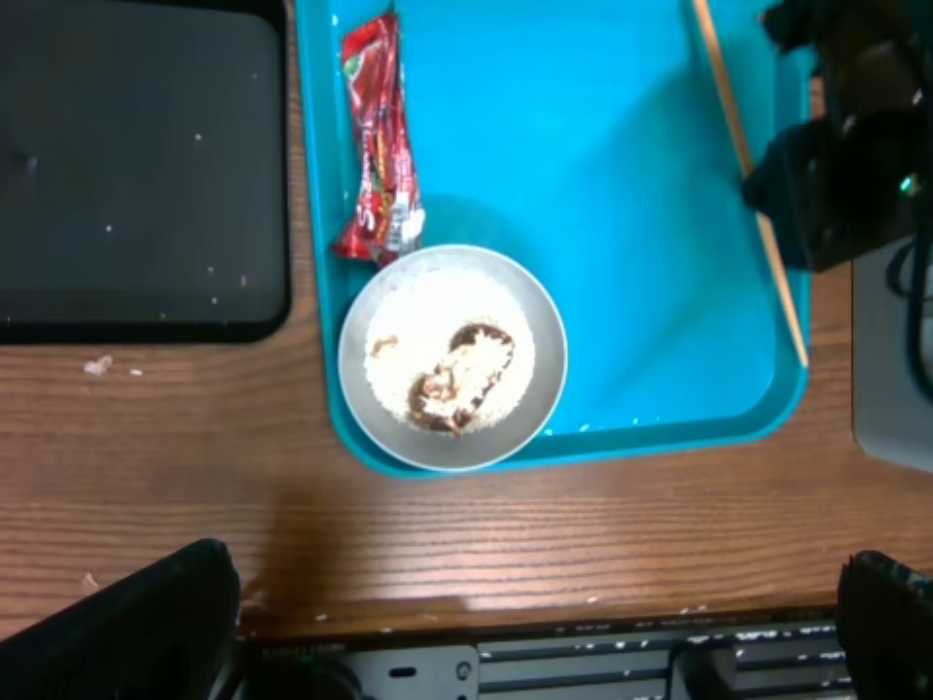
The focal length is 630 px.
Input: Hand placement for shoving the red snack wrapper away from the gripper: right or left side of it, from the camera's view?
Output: Right.
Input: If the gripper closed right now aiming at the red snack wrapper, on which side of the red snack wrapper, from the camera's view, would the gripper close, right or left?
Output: Right.
